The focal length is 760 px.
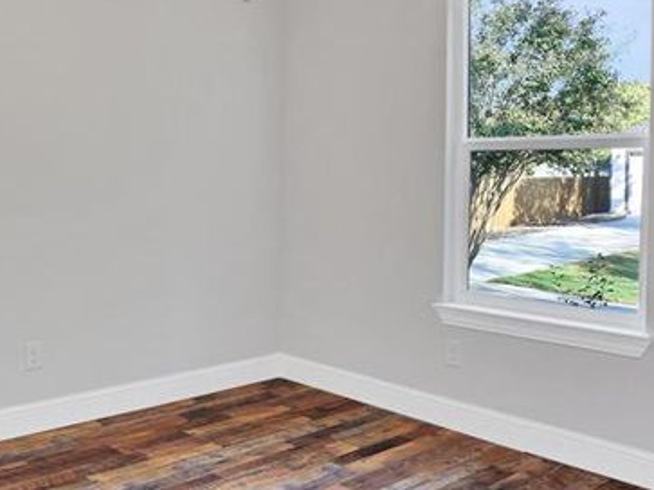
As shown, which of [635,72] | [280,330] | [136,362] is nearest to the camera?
[635,72]

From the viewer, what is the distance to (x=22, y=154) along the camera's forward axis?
3277 mm

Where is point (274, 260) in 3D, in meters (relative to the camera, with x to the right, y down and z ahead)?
(-0.33, 0.08, 4.50)

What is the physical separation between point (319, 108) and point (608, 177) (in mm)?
1583

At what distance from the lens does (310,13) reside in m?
4.24

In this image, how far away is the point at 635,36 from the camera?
3.19 metres

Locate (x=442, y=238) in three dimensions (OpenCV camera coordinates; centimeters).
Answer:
(53, -4, 379)

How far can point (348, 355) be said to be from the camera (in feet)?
13.9

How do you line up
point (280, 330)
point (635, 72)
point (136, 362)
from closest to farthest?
point (635, 72), point (136, 362), point (280, 330)

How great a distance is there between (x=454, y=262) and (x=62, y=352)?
75.9 inches

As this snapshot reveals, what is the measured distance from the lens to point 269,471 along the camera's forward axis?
125 inches

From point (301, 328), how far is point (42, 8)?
226cm

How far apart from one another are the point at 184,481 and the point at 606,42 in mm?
2473

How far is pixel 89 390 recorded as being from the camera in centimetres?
362

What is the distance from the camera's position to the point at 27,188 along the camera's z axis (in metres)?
3.31

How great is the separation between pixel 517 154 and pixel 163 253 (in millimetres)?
1803

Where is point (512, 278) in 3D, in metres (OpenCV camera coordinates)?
(0.83, 0.14, 3.69)

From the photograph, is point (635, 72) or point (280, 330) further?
point (280, 330)

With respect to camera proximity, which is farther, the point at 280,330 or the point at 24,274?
the point at 280,330

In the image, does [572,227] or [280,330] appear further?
[280,330]

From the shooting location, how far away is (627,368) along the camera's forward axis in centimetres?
325

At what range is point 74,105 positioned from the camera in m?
3.45

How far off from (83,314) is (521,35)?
2.42 m
